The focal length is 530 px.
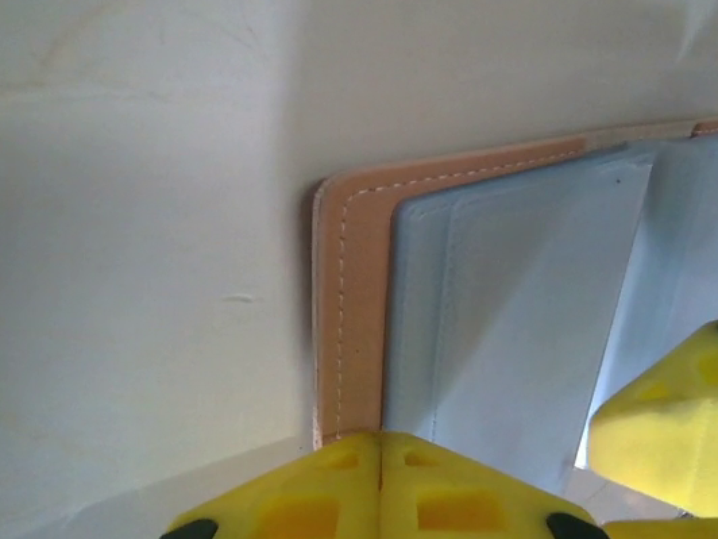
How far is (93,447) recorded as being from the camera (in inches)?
2.81

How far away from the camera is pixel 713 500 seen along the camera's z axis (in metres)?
0.104

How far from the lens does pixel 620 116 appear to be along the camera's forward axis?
0.359 ft

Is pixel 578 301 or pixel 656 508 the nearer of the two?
pixel 578 301

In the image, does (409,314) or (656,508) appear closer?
(409,314)

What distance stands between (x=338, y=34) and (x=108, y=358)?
5.1 cm

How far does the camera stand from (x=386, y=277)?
0.085m

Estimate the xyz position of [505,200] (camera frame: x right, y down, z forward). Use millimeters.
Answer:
(26, -12, 94)

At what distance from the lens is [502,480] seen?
7.2 cm

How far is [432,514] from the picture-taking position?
72mm

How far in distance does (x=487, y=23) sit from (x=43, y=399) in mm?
81

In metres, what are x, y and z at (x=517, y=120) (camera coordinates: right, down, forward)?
(0.028, -0.026, 0.092)

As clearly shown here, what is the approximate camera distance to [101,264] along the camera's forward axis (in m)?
0.063

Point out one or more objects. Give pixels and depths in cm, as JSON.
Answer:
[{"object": "card holder", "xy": [347, 291], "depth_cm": 8.1}]

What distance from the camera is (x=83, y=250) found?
6.1 centimetres

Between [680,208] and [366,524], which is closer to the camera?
[366,524]

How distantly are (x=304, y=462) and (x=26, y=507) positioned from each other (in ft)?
0.119

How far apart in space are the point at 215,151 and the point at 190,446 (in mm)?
44
